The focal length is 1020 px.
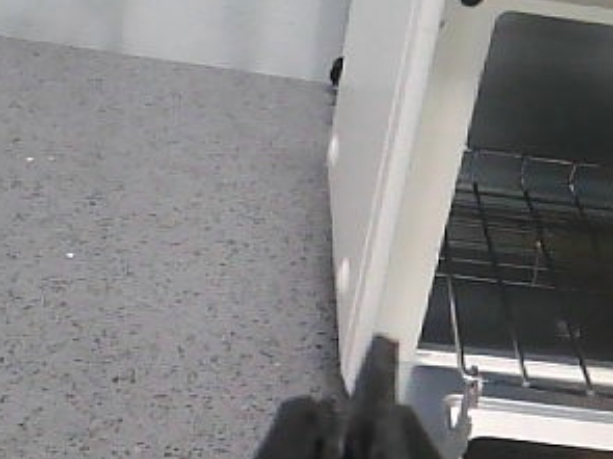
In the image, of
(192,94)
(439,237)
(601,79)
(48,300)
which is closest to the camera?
(439,237)

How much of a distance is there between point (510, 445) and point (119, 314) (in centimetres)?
18.4

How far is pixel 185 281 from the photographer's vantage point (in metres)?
0.499

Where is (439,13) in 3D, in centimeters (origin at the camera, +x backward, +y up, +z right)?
(-31.6, 6.7, 4.1)

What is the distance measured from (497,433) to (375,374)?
258 mm

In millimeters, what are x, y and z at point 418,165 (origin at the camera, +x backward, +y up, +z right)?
(-345, 22, 38)

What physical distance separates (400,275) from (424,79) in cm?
7.6

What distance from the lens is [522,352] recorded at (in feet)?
1.371

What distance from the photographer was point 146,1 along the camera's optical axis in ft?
2.368

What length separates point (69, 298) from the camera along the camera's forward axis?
1.557 feet

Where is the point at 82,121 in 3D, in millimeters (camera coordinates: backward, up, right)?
(-636, 66, -137)

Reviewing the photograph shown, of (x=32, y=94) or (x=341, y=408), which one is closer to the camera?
(x=341, y=408)

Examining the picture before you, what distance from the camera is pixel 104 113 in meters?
0.650

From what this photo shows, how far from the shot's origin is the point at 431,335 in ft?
1.356

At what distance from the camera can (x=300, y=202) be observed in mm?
583

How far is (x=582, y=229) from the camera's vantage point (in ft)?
1.800

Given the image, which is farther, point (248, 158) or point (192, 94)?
point (192, 94)

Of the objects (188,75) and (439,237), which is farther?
(188,75)

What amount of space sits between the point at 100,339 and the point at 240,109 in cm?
27.2

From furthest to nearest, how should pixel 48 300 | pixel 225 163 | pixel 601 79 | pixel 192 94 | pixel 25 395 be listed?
pixel 192 94
pixel 225 163
pixel 601 79
pixel 48 300
pixel 25 395

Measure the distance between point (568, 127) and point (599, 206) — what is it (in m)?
0.050

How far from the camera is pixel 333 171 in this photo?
53.4 centimetres

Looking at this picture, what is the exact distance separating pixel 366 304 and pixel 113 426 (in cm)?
11.3
